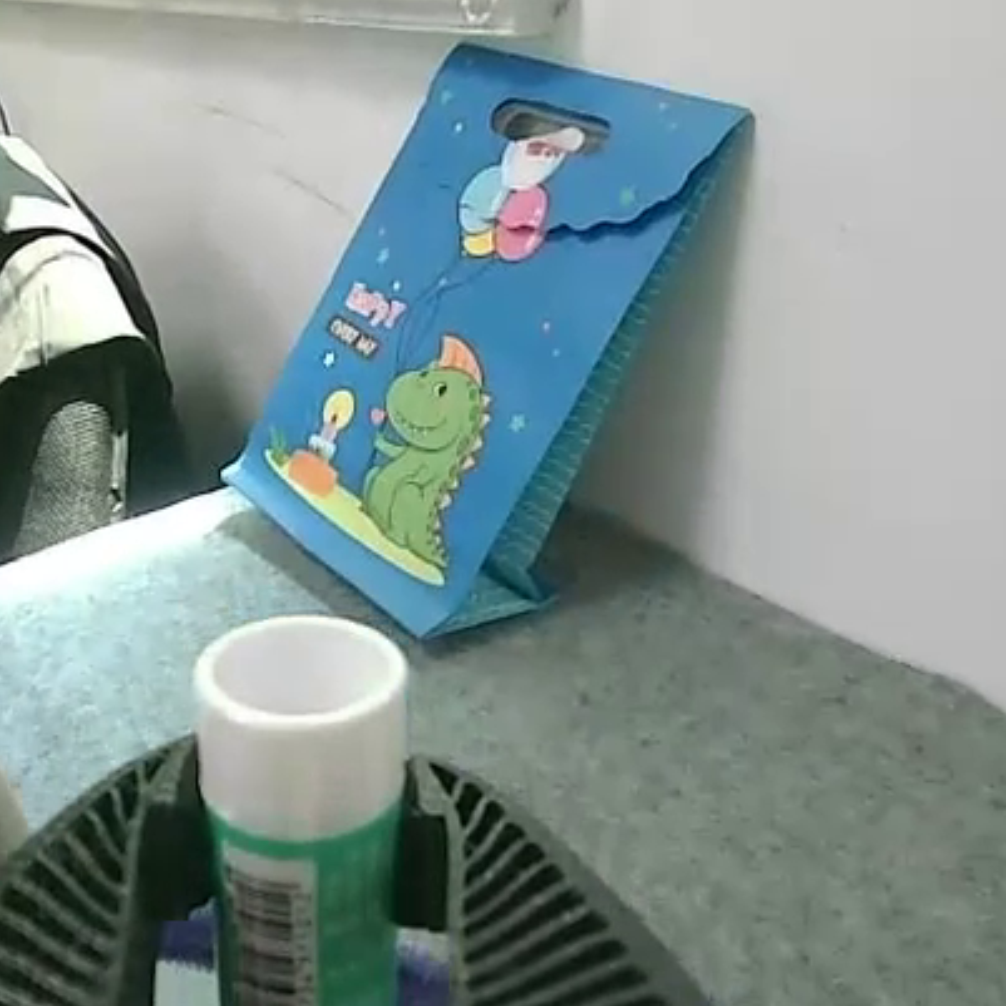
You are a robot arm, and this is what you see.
Which is the more distant of the blue gift bag and the glue stick? blue gift bag
what length is the blue gift bag
Give it in inches. Number only. 10.1
